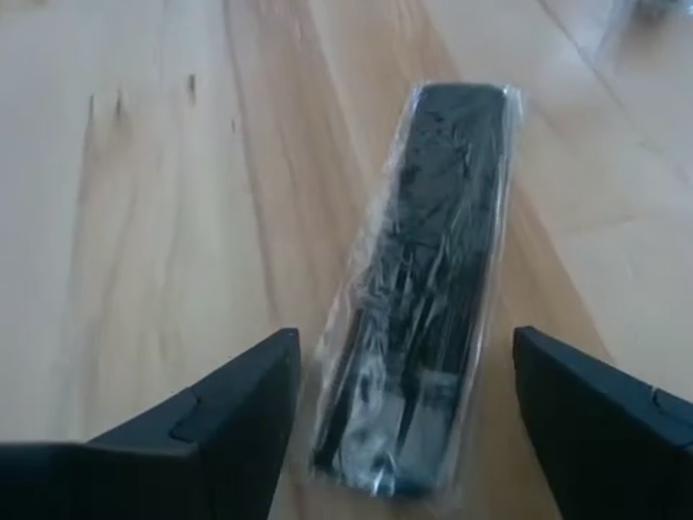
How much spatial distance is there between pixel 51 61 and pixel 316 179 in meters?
0.120

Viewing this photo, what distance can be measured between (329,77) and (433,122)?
4.3 cm

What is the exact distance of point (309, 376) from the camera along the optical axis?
108 mm

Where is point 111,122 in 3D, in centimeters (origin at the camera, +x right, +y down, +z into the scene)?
(-7.8, -4.6, 15.9)

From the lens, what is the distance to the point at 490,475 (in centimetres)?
9.3

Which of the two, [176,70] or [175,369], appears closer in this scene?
[175,369]

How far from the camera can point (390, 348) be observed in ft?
0.348

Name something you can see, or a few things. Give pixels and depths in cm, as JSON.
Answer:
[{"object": "black narrow plastic comb", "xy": [412, 275], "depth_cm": 11.5}]

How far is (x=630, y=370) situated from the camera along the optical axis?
0.101 metres

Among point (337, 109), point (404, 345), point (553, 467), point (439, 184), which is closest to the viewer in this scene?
point (553, 467)

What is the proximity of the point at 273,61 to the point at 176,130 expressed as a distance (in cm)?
4.3

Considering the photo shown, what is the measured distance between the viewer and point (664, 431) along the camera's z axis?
0.059 meters

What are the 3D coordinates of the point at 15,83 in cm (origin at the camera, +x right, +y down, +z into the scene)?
(-11.9, -6.4, 17.4)

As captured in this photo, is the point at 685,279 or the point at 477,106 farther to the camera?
the point at 477,106

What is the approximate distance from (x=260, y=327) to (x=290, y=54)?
10.5 cm

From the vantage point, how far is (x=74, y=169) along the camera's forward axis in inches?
5.87

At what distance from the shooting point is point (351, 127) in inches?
5.81

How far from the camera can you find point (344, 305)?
0.378ft
